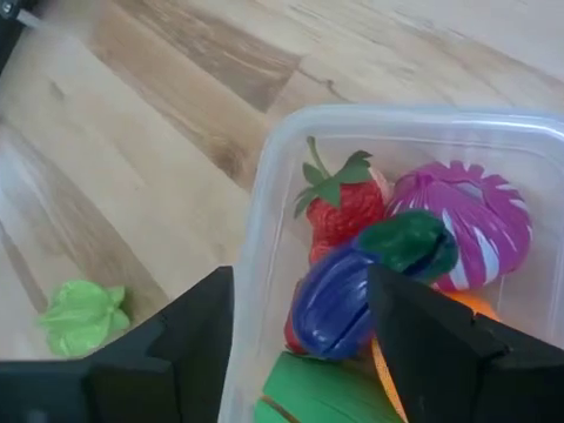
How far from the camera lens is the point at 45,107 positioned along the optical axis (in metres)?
0.331

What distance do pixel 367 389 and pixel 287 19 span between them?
8.18 inches

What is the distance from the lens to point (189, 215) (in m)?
0.249

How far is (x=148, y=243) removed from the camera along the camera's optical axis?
26.1 centimetres

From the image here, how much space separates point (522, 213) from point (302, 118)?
90 millimetres

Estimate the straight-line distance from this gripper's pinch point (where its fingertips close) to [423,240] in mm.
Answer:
48

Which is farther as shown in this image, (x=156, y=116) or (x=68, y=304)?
(x=156, y=116)

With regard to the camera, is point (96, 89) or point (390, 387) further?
point (96, 89)

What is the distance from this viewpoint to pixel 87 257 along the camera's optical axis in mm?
286

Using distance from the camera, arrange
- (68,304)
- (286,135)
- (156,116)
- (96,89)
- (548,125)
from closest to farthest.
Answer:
1. (548,125)
2. (286,135)
3. (68,304)
4. (156,116)
5. (96,89)

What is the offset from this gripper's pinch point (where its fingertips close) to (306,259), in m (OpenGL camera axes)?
(0.007, -0.007, -0.101)

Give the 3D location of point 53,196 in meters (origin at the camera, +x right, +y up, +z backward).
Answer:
(-0.193, 0.012, -0.312)

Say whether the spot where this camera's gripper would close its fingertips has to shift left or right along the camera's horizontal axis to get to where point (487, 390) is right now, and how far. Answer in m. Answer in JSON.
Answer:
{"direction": "right", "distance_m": 0.025}

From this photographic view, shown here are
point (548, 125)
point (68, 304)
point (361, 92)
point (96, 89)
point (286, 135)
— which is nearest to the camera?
point (548, 125)

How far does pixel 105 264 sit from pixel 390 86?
22.8 cm

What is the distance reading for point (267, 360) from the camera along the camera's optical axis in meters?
0.214

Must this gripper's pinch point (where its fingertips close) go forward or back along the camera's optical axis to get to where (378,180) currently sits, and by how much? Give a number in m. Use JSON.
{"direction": "forward", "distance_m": 0.040}

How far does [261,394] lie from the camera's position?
16.2cm

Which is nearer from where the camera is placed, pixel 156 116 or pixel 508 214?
pixel 508 214

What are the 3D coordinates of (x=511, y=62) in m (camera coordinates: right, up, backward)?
(0.106, 0.068, -0.180)

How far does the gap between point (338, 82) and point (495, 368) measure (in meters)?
0.184

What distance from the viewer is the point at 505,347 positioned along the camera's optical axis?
0.203 feet

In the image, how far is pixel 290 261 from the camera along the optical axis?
215mm

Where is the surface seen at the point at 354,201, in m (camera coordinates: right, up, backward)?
(0.027, 0.004, -0.148)

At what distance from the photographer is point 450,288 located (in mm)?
141

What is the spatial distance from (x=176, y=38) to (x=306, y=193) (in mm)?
181

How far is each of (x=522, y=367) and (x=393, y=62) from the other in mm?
182
